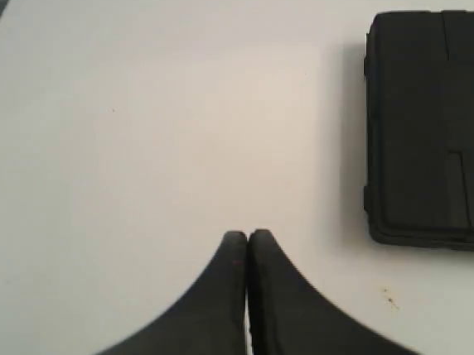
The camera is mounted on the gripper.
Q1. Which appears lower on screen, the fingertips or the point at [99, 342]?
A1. In the frame, the point at [99, 342] appears lower than the fingertips.

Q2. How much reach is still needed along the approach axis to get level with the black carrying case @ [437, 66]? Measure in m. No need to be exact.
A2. Looks like 0.33 m.

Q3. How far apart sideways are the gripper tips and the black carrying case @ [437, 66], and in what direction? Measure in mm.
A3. Something like 196 mm to the right.

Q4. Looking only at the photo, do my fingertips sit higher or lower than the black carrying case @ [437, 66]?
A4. The fingertips are lower in the photo.

